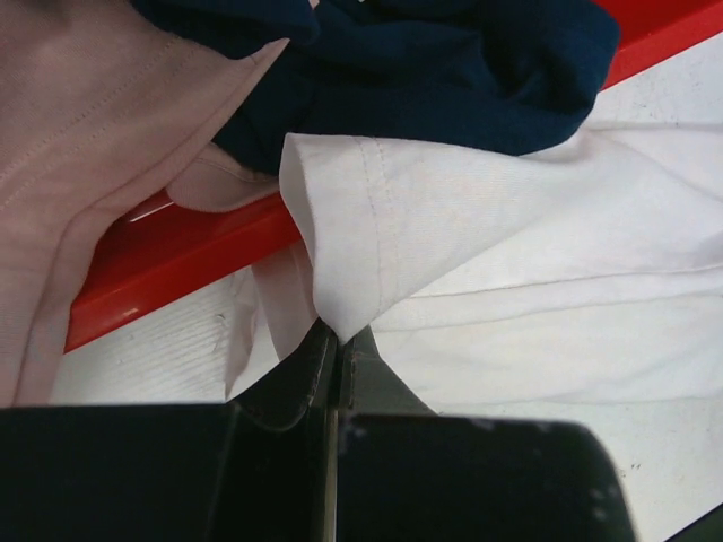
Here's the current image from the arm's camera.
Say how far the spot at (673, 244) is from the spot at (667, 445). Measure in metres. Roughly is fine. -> 0.22 metres
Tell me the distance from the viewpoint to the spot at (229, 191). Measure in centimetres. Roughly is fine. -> 17 centimetres
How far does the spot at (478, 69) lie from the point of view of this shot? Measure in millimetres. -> 155 millimetres
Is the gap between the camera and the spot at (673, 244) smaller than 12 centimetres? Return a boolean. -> False
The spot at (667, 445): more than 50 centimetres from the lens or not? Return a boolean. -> False
